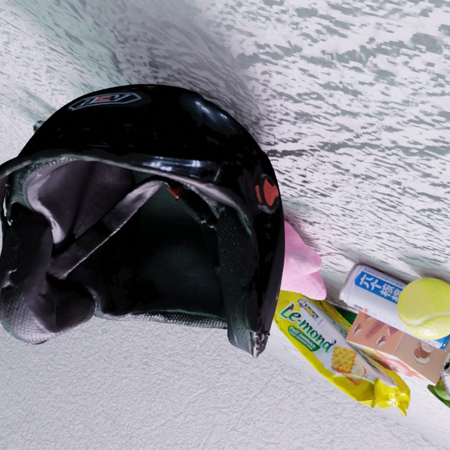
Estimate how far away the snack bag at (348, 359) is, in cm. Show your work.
Opposite edges: (286, 291), (403, 415)
Physical size ≈ 26.0 cm
Size in pixels = √((403 − 286)² + (415 − 291)²) = 170 px
Focal length ≈ 570 px
Distance = focal length × physical size / size in pixels = 570 × 26.0 / 170 = 87.2 cm
